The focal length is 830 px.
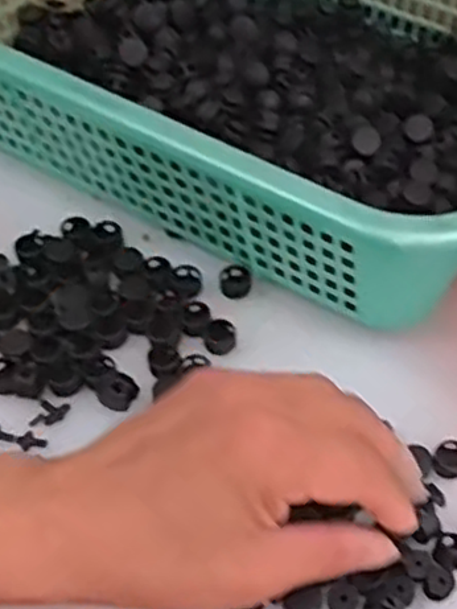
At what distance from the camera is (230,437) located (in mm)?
263

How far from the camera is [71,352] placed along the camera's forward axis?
0.441 meters

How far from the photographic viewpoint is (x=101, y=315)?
1.485 ft

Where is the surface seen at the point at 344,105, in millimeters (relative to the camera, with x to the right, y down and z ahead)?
(70, -116, 520)

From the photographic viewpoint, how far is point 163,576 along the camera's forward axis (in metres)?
0.270

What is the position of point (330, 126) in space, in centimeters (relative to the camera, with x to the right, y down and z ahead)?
(6.1, -10.1, 50.7)

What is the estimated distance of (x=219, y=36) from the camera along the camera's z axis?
1.928 feet

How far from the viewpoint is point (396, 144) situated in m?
0.490

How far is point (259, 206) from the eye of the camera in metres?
0.411

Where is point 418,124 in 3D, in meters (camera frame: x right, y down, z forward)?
(0.113, -0.104, 0.508)

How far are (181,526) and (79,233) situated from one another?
10.48 inches

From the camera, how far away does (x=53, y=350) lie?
44.1 centimetres

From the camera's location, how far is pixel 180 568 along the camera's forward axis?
270mm

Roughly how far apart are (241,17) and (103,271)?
0.748 ft

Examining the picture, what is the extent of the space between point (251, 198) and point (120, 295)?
97 mm
